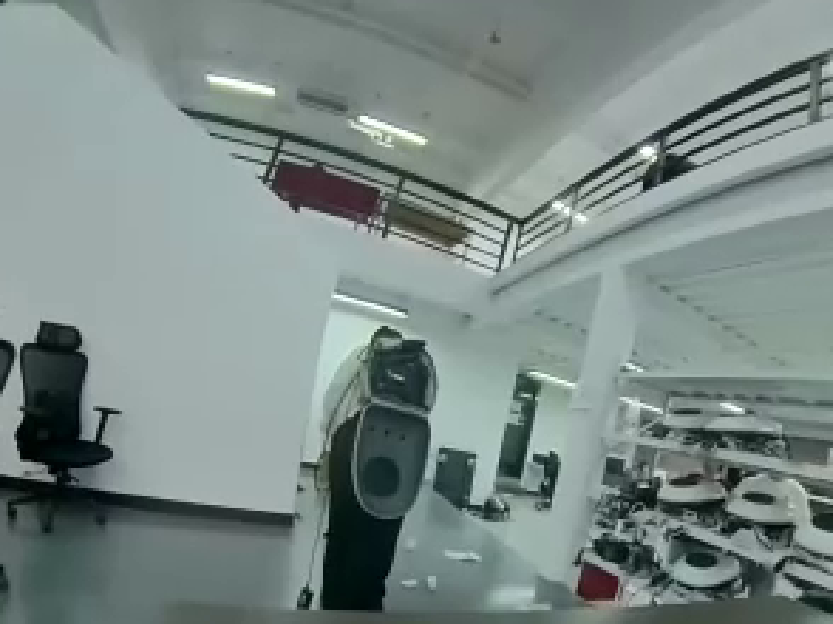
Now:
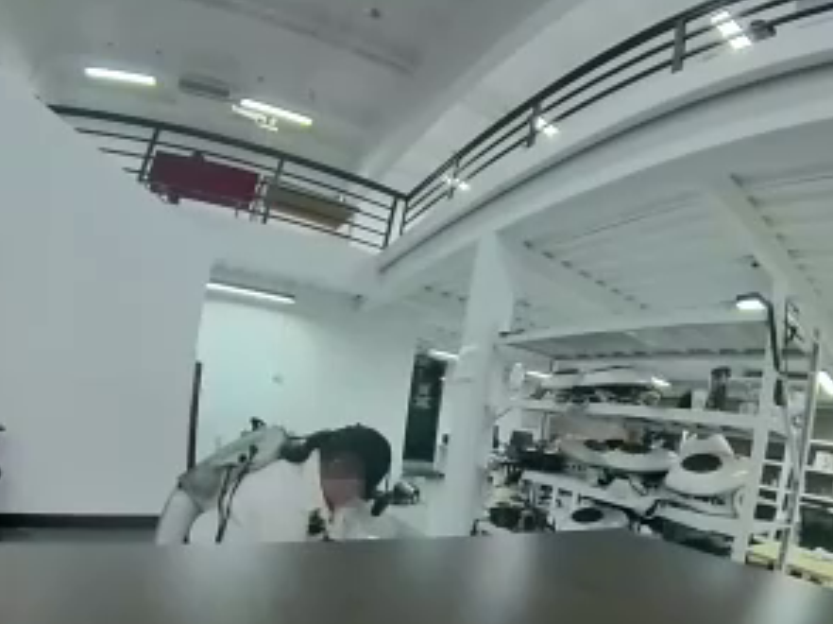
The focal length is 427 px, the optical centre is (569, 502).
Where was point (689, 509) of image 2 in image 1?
[817, 568]
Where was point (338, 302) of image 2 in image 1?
[448, 319]
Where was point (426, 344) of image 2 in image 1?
[528, 365]
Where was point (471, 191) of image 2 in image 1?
[593, 223]
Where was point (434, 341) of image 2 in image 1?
[537, 363]
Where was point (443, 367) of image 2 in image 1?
[539, 387]
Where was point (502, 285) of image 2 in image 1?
[625, 319]
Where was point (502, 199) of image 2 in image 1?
[628, 235]
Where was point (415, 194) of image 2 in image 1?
[530, 219]
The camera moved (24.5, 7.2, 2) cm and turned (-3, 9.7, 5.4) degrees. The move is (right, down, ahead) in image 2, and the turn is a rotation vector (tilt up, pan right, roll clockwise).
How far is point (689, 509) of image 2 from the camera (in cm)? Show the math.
Match in image 1: (817, 568)
Lens distortion: too large to triangulate
Depth ≈ 173.8 cm
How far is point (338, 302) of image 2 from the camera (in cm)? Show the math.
Match in image 1: (448, 319)
Lens distortion: too large to triangulate
Depth ≈ 485.9 cm
